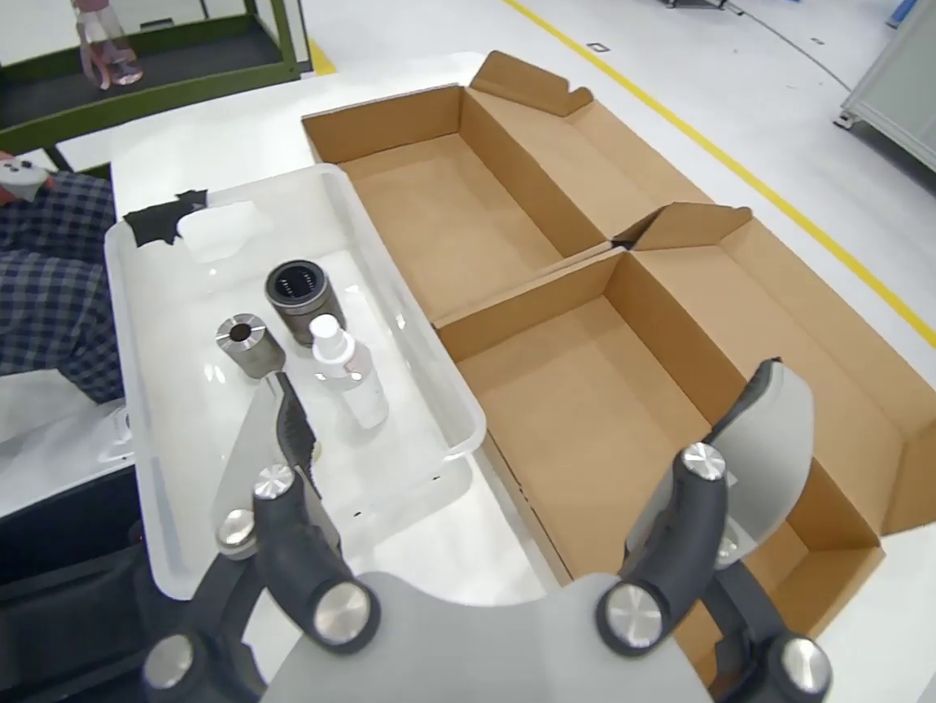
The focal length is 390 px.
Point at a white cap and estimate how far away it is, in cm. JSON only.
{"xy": [333, 345], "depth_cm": 23.7}
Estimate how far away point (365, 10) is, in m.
2.126
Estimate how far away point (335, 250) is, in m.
0.430
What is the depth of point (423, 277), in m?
0.428
